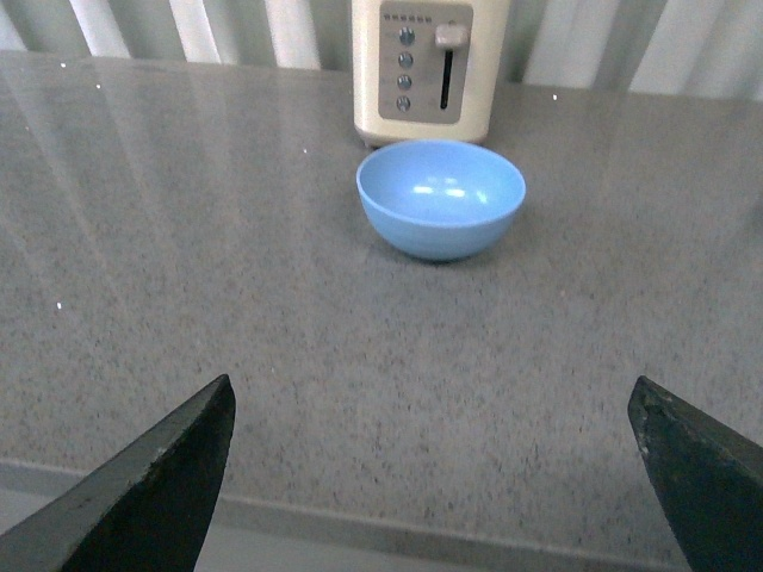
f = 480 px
**Would a 9 in slot accommodate the blue bowl at (441, 199) widthwise? Return a boolean.**
true

